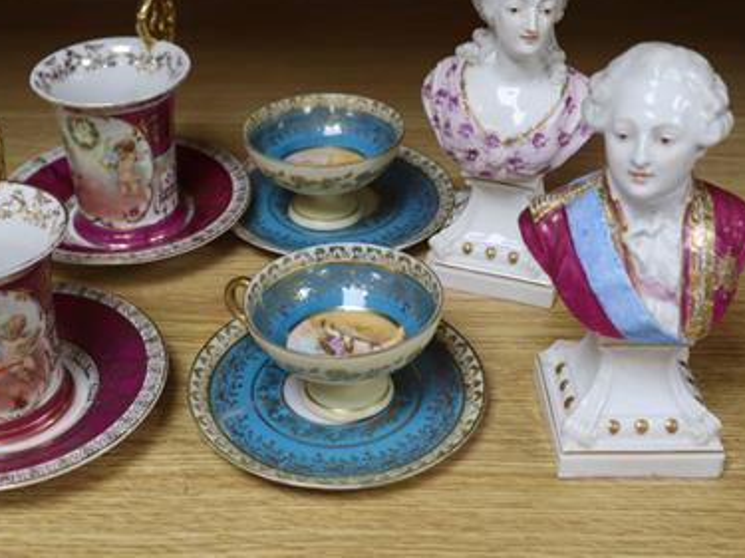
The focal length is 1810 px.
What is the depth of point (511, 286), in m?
0.81
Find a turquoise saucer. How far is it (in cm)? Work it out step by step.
Position in the image: (334, 449)
Endpoints: (191, 412), (481, 418)
Size in pixels = √((481 − 191)² + (418 − 412)²) = 290 px
Real size ≈ 11.7 cm
Distance = focal length × real size ÷ size in pixels = 1810 × 11.7 ÷ 290 = 73.0 cm
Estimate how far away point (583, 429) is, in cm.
71.0
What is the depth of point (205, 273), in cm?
84.0
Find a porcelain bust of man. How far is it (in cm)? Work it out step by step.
Position in the image: (640, 265)
Endpoints: (628, 467), (660, 46)
Size in pixels = √((660 − 628)² + (467 − 46)²) = 422 px
Real size ≈ 16.1 cm
Distance = focal length × real size ÷ size in pixels = 1810 × 16.1 ÷ 422 = 69.1 cm
